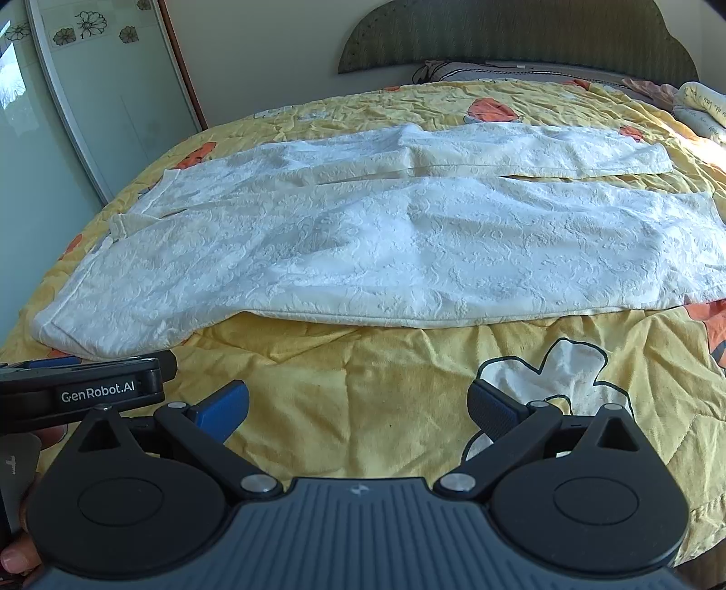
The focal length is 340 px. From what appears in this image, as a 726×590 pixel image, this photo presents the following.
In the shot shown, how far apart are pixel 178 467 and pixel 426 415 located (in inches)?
5.27

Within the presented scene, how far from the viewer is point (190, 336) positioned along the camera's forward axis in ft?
0.71

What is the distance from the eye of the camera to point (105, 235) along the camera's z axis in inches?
16.26

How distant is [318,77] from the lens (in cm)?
130.3

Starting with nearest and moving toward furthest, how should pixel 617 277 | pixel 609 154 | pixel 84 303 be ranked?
pixel 617 277 < pixel 84 303 < pixel 609 154

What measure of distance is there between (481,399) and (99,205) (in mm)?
1252

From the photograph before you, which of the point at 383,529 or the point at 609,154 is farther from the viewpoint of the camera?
the point at 609,154

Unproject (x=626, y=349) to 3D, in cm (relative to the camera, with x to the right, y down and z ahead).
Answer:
(15.9, 2.7, 15.4)

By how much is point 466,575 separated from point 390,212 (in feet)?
0.90

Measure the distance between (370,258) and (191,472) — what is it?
20.1 cm

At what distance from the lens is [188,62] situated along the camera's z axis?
1194mm

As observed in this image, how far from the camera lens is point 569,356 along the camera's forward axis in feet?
0.53

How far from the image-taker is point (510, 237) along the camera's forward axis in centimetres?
23.7

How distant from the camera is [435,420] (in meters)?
0.16

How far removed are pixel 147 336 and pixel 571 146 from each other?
1.561ft

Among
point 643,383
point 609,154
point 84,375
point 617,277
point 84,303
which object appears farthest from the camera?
point 609,154

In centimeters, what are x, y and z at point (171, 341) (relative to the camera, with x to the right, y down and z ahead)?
(-13.4, 2.7, 21.5)

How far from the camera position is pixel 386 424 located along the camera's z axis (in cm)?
16.7

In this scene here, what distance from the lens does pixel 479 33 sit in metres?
1.06

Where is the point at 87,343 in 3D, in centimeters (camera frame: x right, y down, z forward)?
(-24.8, 3.6, 23.5)

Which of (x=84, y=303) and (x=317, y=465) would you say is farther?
(x=84, y=303)

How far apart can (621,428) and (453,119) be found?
52.1 centimetres

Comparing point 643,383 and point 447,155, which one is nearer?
point 643,383
